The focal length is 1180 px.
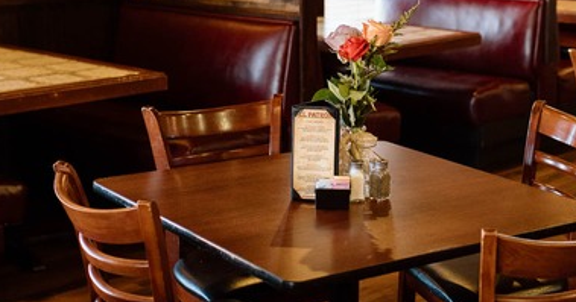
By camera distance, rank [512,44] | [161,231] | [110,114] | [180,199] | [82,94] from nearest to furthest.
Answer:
[161,231] → [180,199] → [82,94] → [110,114] → [512,44]

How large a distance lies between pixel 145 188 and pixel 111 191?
0.08 metres

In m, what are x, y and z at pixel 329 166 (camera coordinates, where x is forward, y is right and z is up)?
(2.73, 0.09, -0.04)

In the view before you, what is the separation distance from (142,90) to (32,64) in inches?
22.8

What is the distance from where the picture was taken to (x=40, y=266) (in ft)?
15.1

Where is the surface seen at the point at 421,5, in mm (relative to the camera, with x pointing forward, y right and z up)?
(6612, 755, 826)

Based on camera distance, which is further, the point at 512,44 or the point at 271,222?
the point at 512,44

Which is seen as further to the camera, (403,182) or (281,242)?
(403,182)

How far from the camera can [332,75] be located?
5890 millimetres

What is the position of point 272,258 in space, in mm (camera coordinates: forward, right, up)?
(2348, -29, -212)

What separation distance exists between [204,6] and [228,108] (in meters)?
2.09

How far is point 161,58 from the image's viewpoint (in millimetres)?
5449

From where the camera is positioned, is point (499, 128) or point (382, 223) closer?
point (382, 223)

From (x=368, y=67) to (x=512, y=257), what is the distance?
0.75m

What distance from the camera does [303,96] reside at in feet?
16.0

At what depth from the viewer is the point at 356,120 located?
2.73 metres

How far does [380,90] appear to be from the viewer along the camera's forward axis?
640 cm

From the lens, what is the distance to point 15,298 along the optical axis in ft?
14.1

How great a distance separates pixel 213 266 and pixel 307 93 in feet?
6.08

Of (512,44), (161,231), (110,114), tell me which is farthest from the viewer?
(512,44)

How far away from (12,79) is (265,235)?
2024 mm

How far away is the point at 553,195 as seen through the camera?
2.84m

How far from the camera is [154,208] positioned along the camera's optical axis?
7.43 ft
